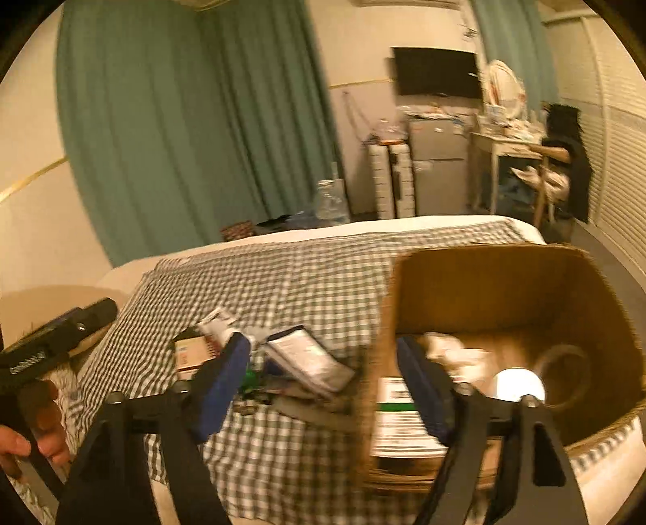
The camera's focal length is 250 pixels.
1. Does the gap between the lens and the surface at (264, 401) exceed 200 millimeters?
yes
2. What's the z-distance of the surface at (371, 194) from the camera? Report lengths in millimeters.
2119 millimeters
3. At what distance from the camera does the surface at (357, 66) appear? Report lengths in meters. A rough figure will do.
1.57 meters
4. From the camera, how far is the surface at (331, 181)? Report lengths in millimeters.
1684 millimeters
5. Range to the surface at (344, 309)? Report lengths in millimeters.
424 millimeters
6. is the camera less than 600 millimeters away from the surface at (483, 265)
yes
